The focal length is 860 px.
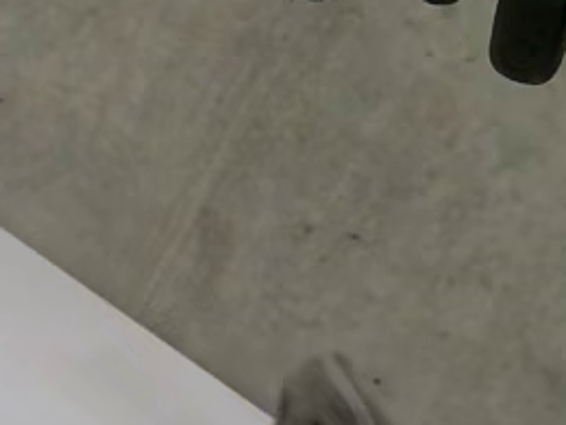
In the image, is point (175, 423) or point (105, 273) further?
point (105, 273)

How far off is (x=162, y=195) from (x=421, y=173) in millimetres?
223

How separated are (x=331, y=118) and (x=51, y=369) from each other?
0.950 feet

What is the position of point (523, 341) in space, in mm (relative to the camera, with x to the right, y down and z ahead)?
(184, 99, 654)

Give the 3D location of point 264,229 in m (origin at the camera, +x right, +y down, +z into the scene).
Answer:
(-0.016, 0.016, 0.716)

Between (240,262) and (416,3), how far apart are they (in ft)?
0.817

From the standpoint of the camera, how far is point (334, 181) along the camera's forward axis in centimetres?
69.5

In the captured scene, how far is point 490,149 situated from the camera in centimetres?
65.5

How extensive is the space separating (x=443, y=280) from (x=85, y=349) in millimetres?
283

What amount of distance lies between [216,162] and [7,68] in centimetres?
22.0

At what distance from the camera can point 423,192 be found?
2.206 feet

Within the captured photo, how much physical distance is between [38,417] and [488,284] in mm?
346

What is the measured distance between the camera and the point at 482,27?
2.140 ft

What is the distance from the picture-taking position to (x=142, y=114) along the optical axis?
0.746 metres

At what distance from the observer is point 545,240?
2.117ft

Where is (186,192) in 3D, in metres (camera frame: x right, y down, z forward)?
(-0.083, -0.016, 0.737)

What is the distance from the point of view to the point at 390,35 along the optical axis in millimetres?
674

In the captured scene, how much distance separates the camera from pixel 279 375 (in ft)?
2.356

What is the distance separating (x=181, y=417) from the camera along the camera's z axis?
25.19 inches
